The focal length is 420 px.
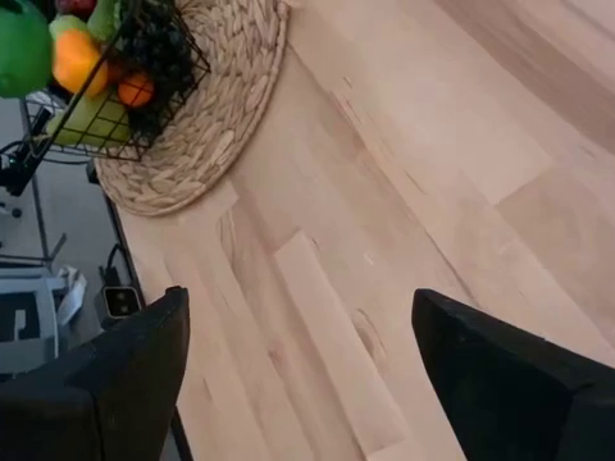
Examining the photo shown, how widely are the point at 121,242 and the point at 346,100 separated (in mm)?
371

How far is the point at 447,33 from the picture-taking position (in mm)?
340

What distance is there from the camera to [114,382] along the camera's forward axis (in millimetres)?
60

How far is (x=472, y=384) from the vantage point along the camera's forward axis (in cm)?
8.5

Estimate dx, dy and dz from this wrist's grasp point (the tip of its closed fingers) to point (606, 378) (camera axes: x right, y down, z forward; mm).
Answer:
(45, 3, -44)

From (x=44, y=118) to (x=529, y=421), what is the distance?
843mm

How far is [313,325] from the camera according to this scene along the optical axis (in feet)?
1.213

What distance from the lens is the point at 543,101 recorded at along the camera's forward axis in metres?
0.295

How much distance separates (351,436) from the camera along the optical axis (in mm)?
335

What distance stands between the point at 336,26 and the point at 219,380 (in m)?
0.372

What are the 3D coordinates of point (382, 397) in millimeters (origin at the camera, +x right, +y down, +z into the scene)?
(57, 130, 327)

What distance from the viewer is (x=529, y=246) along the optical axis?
287 mm

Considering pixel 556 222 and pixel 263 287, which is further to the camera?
pixel 263 287

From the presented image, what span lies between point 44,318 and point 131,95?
1.174 metres

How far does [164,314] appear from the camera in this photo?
0.084 metres

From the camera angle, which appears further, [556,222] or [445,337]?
[556,222]

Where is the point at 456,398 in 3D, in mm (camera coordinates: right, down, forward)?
(31, 36, 90)

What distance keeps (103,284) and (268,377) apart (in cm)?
25.1

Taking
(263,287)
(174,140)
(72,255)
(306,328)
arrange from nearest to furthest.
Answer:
(306,328), (263,287), (174,140), (72,255)

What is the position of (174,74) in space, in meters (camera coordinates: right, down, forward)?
(-0.147, -0.172, 0.447)

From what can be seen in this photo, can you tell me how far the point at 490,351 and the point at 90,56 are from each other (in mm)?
456

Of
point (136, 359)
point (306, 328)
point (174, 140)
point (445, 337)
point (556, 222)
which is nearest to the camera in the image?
point (136, 359)

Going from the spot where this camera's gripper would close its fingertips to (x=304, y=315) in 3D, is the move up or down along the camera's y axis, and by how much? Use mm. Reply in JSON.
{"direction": "down", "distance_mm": 58}

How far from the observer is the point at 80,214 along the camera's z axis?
2371mm

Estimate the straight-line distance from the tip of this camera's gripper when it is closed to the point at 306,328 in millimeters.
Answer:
272

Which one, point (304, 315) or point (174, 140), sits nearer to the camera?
point (304, 315)

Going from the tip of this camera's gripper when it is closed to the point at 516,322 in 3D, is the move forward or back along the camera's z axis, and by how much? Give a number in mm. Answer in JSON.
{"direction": "forward", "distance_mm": 176}
